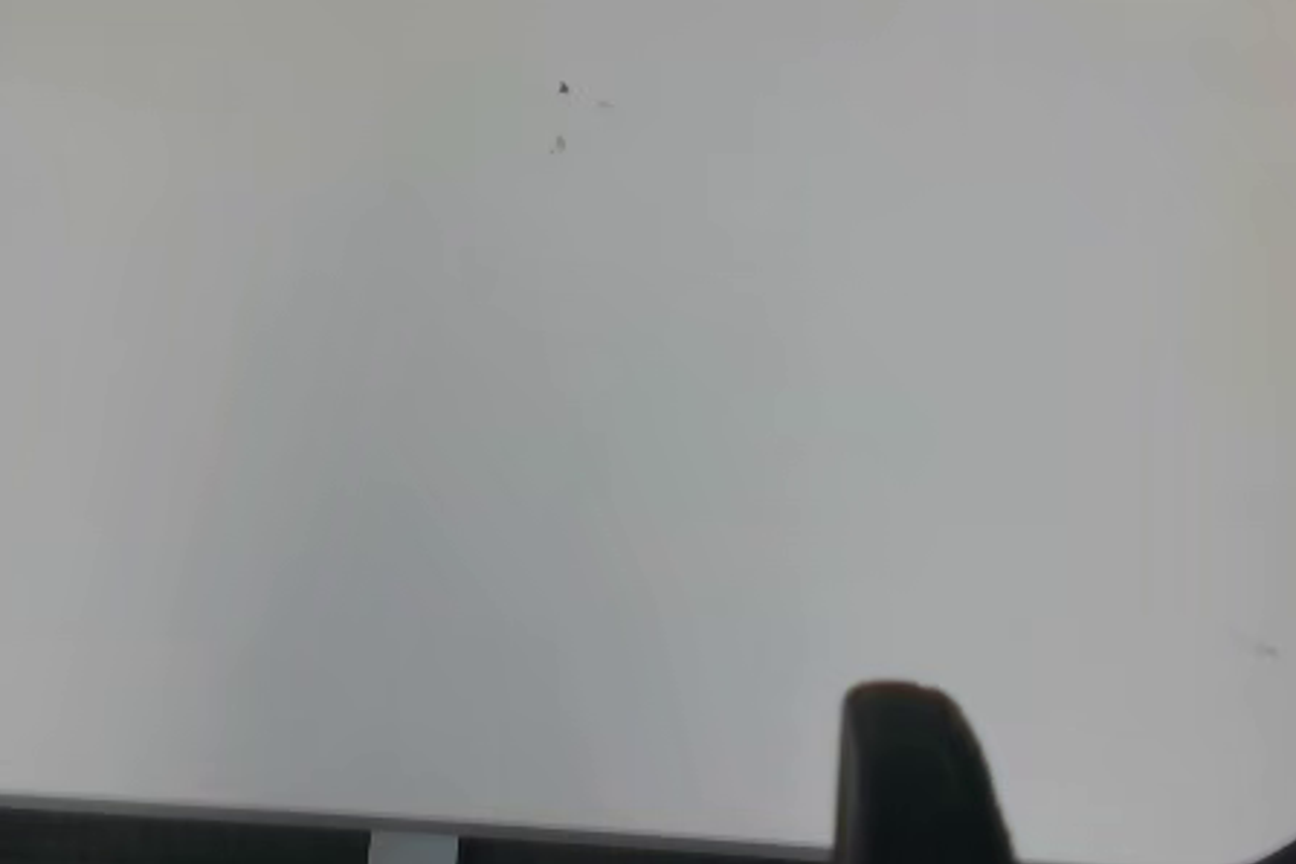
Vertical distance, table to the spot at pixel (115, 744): 0.000 meters
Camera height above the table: 0.469 meters
